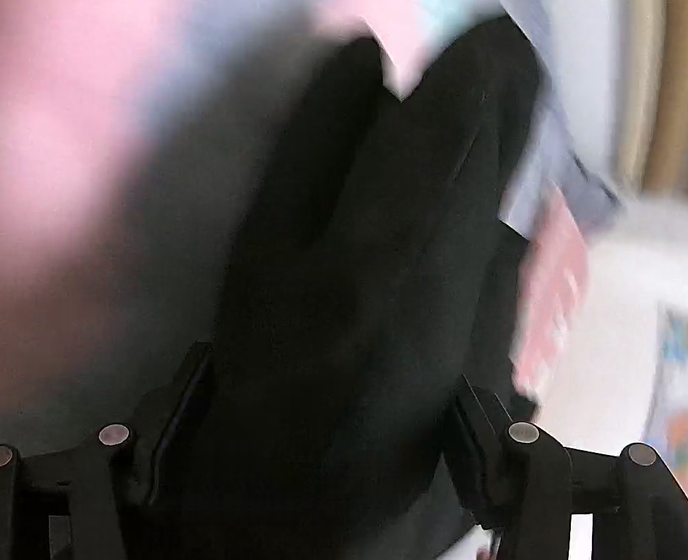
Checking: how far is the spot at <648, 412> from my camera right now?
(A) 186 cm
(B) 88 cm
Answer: (B) 88 cm
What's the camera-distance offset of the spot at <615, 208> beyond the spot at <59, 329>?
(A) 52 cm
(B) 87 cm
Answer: (B) 87 cm
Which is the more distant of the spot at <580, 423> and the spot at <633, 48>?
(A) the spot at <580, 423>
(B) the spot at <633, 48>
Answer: (A) the spot at <580, 423>
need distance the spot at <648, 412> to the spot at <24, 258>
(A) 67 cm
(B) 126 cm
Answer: (B) 126 cm
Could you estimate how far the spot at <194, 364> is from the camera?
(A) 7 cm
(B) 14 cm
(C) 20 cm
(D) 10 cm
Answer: (D) 10 cm
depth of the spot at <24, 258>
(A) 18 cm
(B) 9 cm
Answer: (B) 9 cm
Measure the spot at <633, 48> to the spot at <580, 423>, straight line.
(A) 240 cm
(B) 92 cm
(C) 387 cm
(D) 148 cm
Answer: (B) 92 cm
